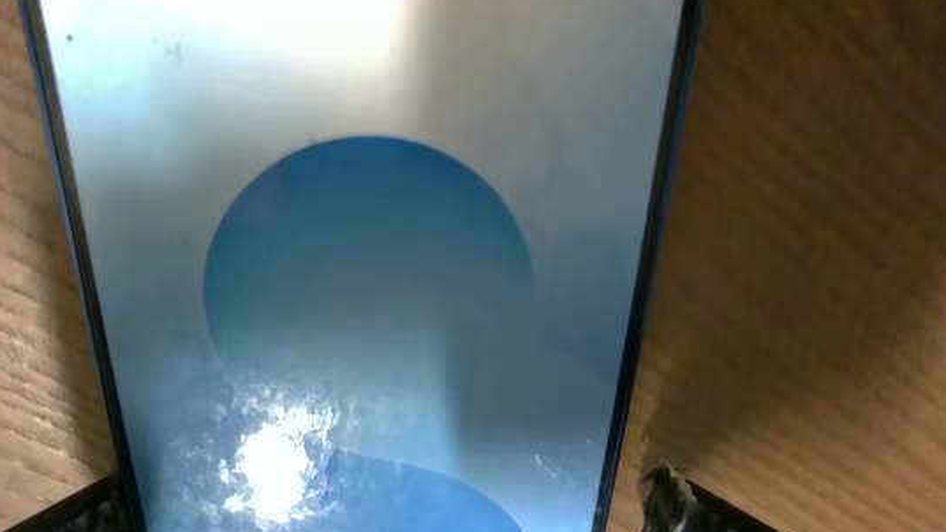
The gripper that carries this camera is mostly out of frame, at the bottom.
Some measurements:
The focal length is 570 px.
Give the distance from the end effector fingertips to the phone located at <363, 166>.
It's 2.2 in.
